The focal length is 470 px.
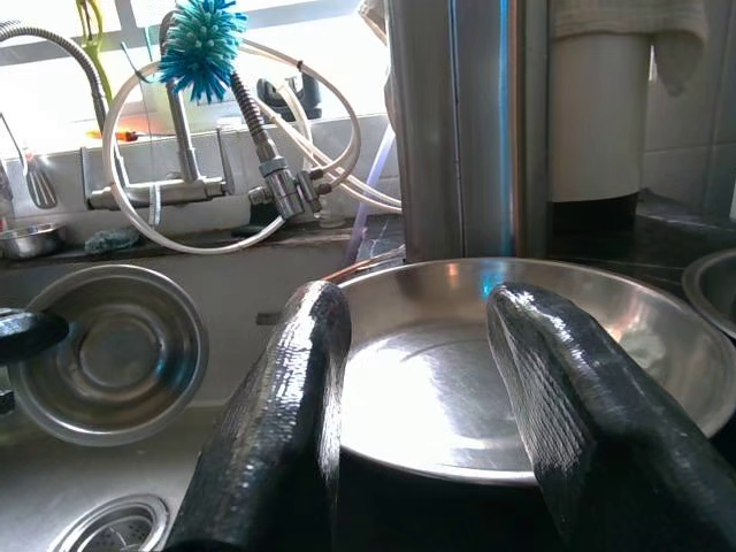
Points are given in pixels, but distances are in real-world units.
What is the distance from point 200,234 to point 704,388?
563mm

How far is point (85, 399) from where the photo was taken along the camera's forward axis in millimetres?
327

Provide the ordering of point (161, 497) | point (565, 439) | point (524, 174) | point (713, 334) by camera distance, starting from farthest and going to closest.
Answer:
point (161, 497)
point (524, 174)
point (713, 334)
point (565, 439)

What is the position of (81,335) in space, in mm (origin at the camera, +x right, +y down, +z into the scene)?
(-213, 48, 333)

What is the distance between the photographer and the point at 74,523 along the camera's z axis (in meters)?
0.472

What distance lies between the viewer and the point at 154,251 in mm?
572

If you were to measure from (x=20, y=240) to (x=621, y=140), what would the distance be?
713 millimetres

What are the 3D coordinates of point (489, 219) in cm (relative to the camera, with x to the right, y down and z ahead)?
(8.6, -3.6, 32.4)

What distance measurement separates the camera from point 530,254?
0.333m

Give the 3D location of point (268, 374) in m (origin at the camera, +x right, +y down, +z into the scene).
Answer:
(-0.014, 0.015, 0.064)

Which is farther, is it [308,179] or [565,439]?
[308,179]

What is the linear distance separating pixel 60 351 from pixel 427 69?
325 mm

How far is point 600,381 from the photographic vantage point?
0.201 feet

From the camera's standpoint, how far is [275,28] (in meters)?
0.561

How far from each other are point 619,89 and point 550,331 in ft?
1.331

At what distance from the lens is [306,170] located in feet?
1.356

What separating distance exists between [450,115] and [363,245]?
7.37 inches

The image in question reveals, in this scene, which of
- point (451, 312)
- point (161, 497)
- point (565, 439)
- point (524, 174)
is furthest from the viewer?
point (161, 497)

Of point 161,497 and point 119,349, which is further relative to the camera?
point 161,497

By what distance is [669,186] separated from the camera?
560 mm

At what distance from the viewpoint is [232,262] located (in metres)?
0.566

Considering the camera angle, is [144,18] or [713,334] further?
[144,18]

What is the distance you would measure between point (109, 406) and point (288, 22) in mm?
471
